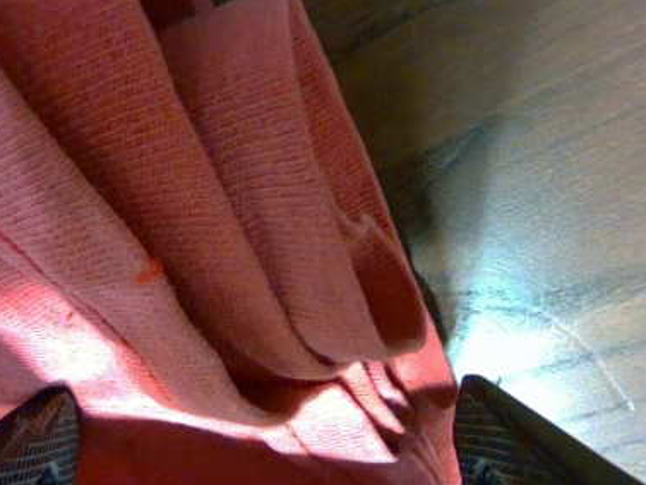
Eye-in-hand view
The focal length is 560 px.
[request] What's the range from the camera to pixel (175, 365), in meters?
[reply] 0.076
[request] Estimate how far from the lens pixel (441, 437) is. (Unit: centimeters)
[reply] 11.2
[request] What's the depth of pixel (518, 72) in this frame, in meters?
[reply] 0.070
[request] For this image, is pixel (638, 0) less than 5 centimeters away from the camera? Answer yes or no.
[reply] no
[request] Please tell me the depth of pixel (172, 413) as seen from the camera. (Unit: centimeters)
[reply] 9.2
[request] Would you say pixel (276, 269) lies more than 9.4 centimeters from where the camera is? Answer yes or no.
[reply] no
